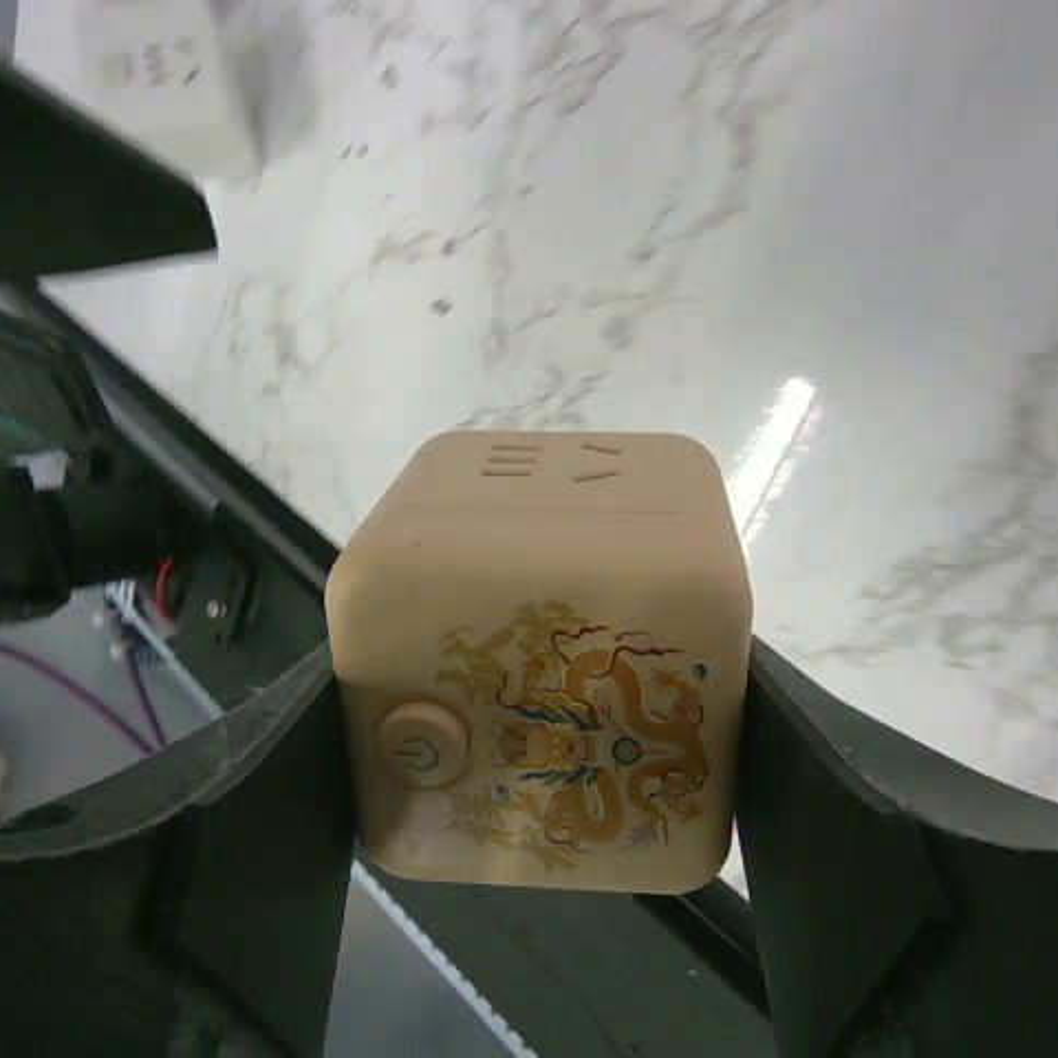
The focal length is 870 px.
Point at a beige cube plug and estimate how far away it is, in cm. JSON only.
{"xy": [538, 640], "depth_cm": 11.2}
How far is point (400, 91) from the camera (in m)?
0.38
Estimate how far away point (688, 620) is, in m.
0.11
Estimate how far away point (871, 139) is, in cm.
27.1
